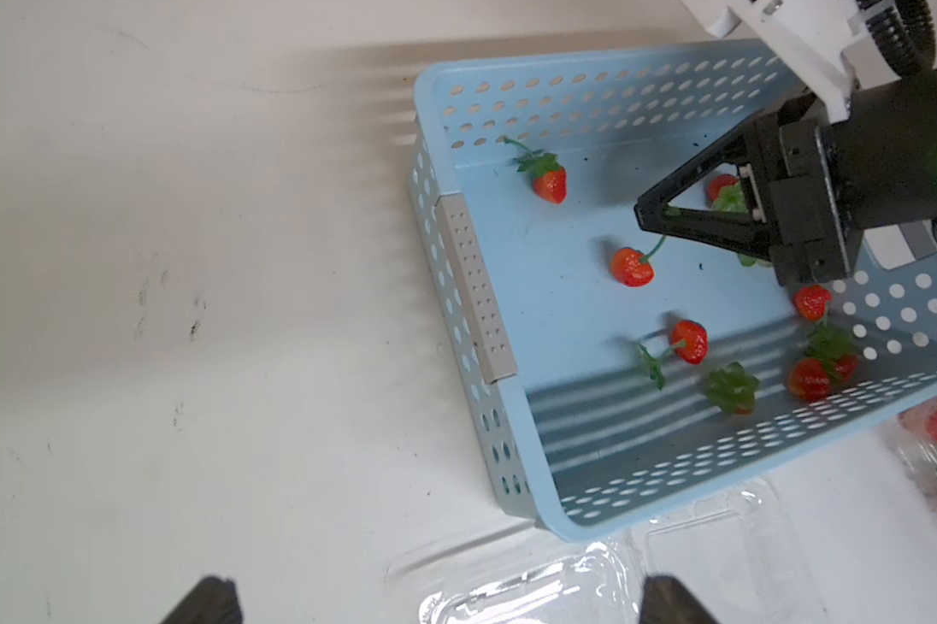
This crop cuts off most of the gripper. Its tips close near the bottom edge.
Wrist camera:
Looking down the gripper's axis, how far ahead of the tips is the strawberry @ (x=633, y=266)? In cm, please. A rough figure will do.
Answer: 26 centimeters
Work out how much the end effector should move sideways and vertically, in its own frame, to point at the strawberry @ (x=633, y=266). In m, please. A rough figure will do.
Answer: 0.12 meters to the right, 0.07 meters down
